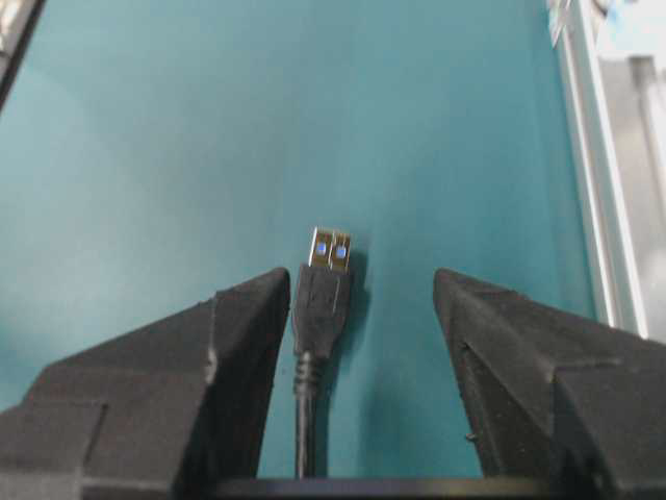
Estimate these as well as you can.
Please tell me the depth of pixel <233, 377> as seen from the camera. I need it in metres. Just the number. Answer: 0.110
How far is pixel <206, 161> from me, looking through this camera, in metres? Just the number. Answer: 0.228
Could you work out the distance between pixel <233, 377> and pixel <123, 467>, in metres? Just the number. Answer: 0.034
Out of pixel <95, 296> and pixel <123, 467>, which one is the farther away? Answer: pixel <95, 296>
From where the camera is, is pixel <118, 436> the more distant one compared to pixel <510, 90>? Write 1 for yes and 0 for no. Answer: 0
